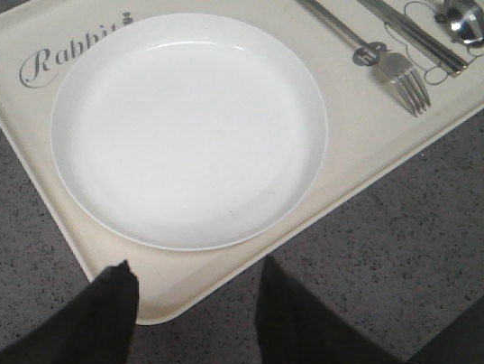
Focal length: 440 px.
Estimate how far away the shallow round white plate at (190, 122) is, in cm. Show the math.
Actual size ≈ 18.5 cm
Opposite edges: (51, 131), (326, 131)
Size in the image = 326 - 51 = 275 px
Distance from the camera = focal length × actual size / size in the image = 440 × 18.5 / 275 = 29.6 cm
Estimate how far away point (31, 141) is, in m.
0.310
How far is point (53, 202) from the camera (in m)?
0.288
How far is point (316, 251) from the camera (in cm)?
28.0
